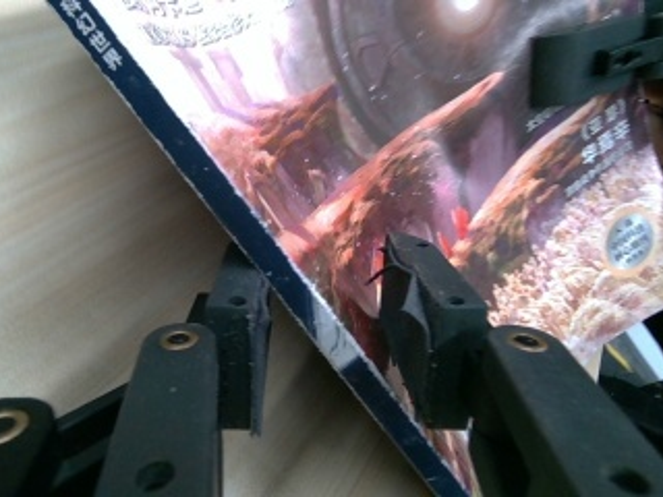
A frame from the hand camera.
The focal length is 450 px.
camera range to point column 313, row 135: 0.133 metres
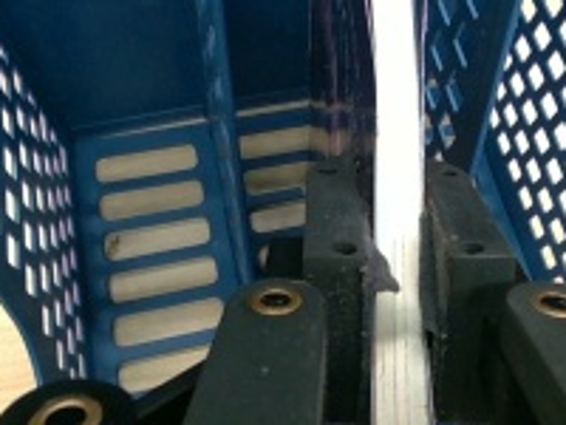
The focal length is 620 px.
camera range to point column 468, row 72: 0.203 metres
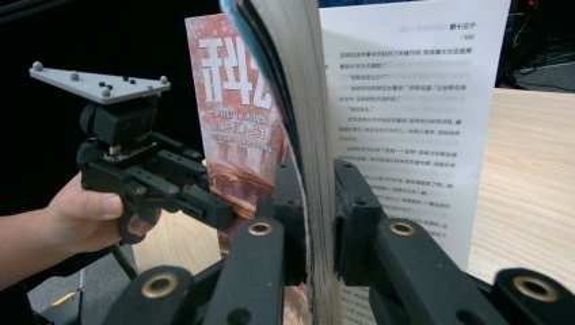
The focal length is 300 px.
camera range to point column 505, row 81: 1.643 metres
